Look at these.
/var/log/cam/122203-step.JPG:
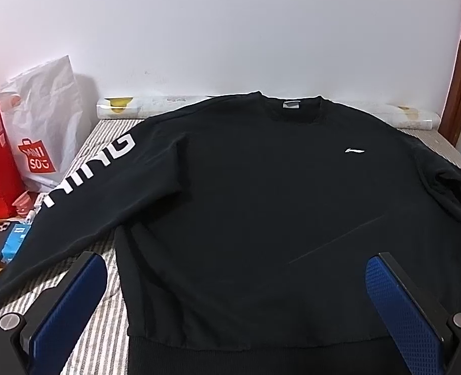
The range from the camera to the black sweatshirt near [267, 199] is 18.1 inches.
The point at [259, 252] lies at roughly 14.6 inches from the camera.
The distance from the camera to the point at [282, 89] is 28.3 inches.
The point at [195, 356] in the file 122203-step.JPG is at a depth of 9.9 inches.
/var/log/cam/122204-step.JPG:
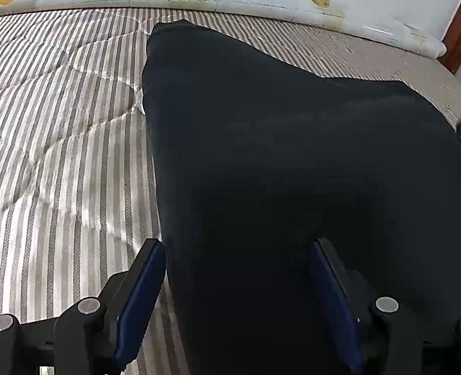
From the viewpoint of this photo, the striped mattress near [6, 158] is 7.1 inches away.
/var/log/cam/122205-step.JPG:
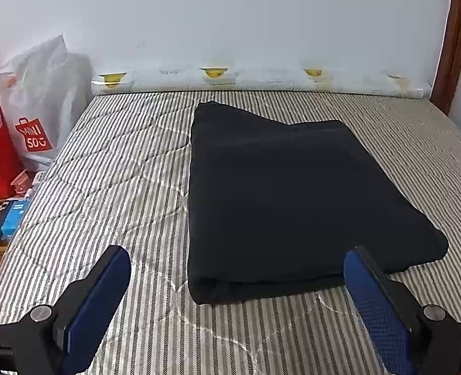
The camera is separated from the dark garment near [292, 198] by 13.6 inches.
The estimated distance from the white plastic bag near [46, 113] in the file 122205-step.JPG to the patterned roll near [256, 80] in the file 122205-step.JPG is 19.8 inches.
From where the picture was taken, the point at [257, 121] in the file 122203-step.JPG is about 25.5 inches away.
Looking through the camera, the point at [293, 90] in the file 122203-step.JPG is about 28.4 inches away.
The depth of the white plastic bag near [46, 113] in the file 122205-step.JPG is 24.4 inches.
